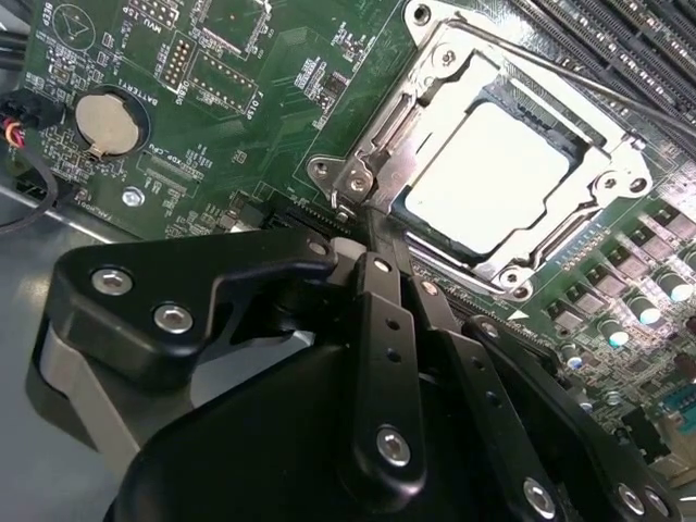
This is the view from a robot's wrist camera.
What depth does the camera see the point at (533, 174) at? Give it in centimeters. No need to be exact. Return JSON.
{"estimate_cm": 14}
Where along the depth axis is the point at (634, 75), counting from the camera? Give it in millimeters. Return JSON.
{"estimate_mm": 128}
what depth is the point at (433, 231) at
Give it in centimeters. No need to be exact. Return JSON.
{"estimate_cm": 16}
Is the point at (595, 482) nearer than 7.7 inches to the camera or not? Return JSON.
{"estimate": true}
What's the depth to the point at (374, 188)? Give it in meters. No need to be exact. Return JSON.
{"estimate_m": 0.15}
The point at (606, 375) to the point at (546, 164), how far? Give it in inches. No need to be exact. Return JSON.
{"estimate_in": 5}
